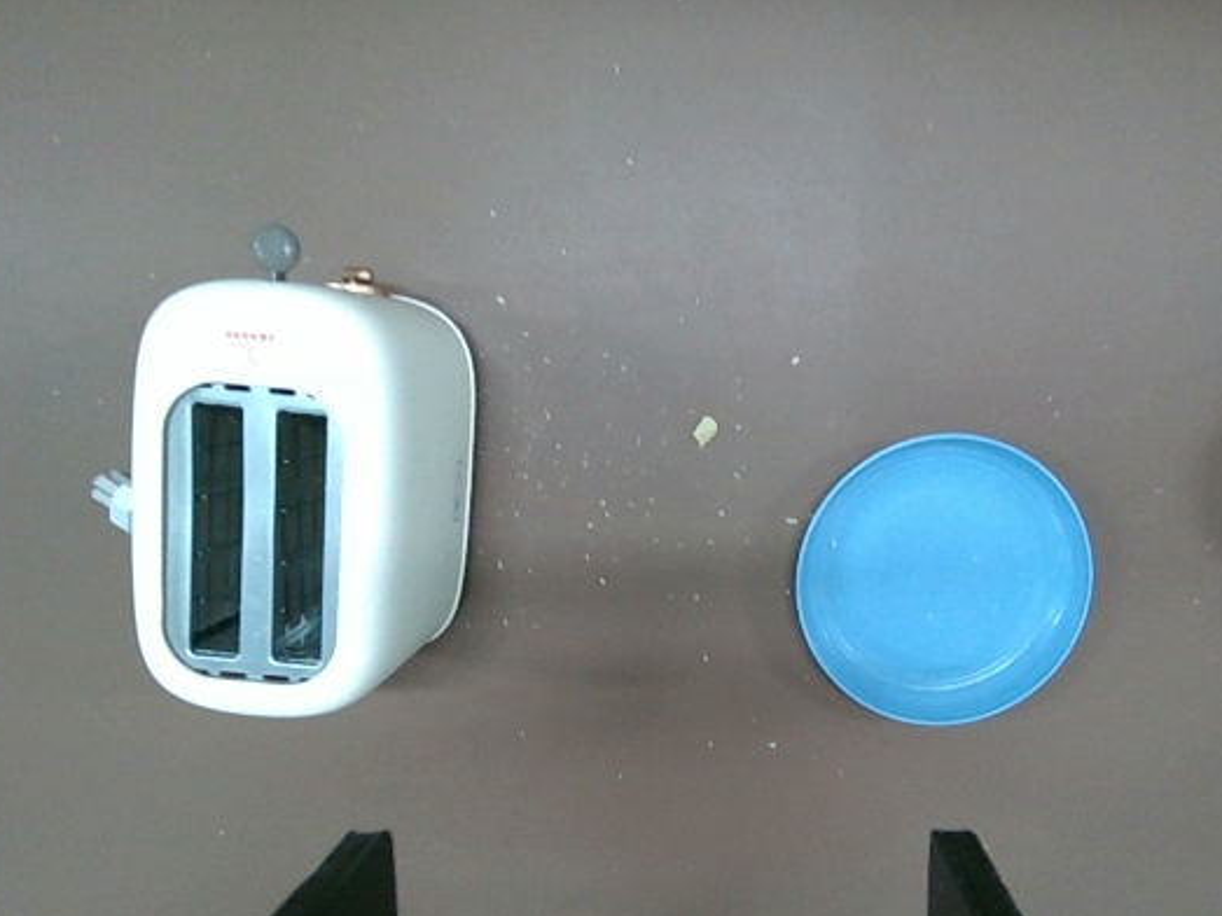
Operator: So which is further, the blue plate or the toaster?
A. the toaster
B. the blue plate
Robot: B
Operator: Width across the blue plate, please.
A. 3.7 centimeters
B. 11.3 centimeters
C. 19.7 centimeters
D. 6.5 centimeters
Robot: C
